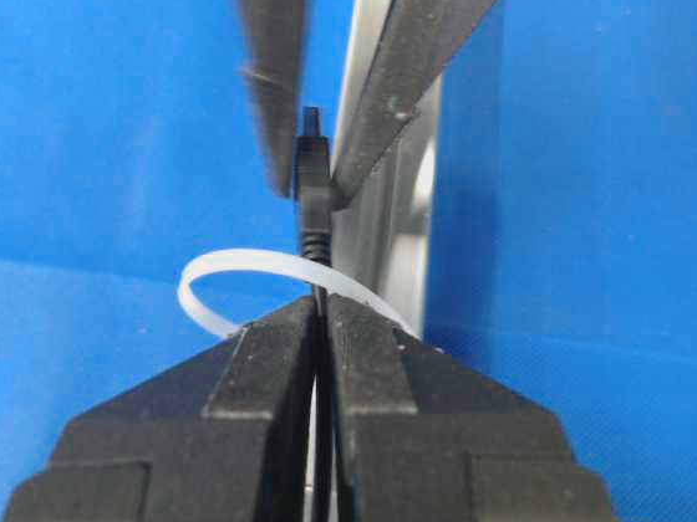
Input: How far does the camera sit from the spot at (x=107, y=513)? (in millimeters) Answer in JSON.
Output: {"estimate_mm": 71}
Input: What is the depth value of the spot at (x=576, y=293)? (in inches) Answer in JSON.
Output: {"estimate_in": 9.6}
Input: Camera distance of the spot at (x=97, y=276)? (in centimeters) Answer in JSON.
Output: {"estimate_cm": 24.2}
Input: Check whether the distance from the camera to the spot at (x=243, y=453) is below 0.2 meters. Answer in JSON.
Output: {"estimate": true}
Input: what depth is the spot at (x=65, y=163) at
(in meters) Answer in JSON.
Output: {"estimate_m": 0.260}
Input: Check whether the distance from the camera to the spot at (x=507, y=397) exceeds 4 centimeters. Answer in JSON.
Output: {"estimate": true}
